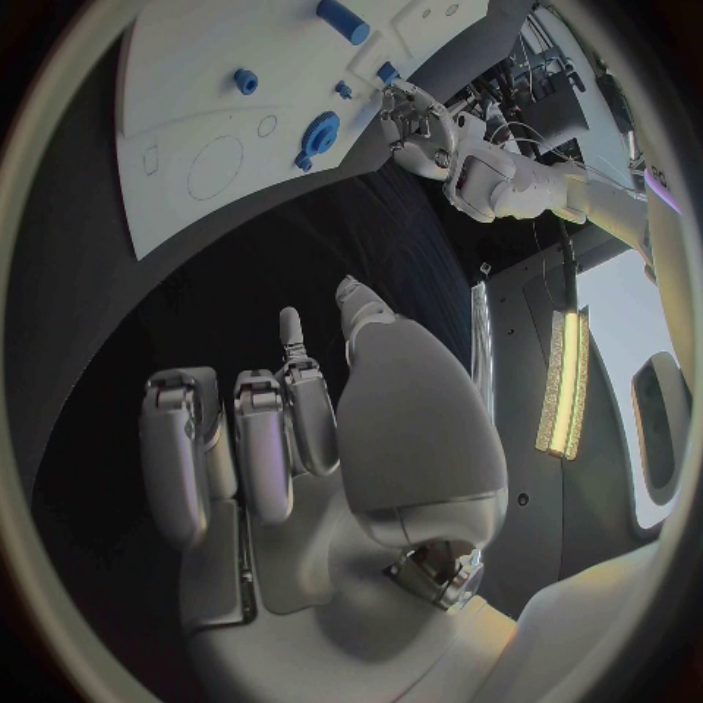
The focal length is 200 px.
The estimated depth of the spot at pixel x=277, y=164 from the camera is 20.6 centimeters.
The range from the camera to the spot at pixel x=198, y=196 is 14.2 centimeters.
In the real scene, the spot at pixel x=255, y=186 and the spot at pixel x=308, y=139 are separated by 8.5 centimeters, point to point.
